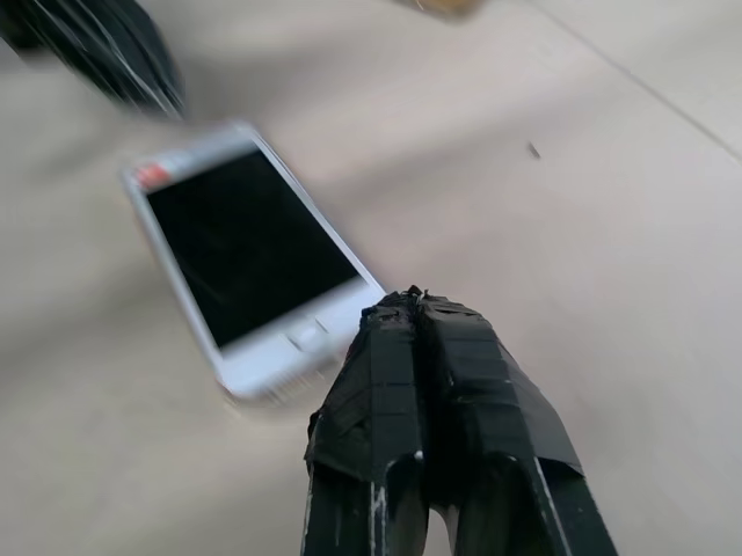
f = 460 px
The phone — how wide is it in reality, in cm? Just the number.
6.0
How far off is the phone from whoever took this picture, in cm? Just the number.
16.5
